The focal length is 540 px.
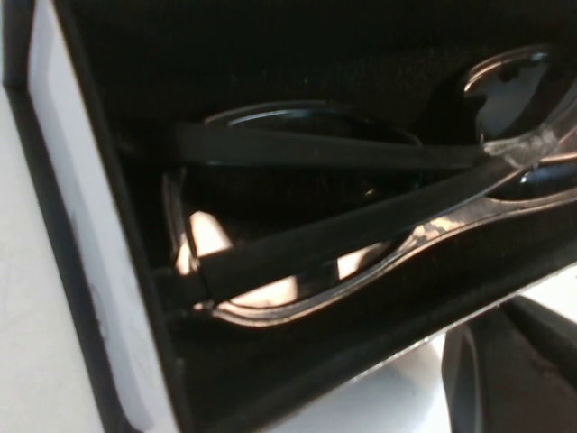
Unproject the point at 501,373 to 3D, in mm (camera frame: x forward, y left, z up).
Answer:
(81, -32, -22)

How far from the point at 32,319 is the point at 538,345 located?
0.351ft

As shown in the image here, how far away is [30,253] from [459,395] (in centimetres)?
10.0

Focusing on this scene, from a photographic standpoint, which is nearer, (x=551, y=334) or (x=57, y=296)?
(x=551, y=334)

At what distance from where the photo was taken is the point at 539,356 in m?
0.087

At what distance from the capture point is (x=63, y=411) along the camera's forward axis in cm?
12.6

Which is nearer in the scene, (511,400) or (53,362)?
(511,400)

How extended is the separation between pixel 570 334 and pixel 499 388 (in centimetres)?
2.5

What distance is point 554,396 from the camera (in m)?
0.075

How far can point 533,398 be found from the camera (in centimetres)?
7.5

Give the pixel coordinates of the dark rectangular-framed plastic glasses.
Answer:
(361, 226)

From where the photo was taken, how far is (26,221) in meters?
0.130

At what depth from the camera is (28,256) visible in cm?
12.9

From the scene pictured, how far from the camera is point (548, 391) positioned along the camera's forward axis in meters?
0.077

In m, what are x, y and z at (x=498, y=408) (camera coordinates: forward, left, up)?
(0.073, -0.028, -0.024)

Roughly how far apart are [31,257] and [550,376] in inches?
4.38

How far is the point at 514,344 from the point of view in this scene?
0.091 meters
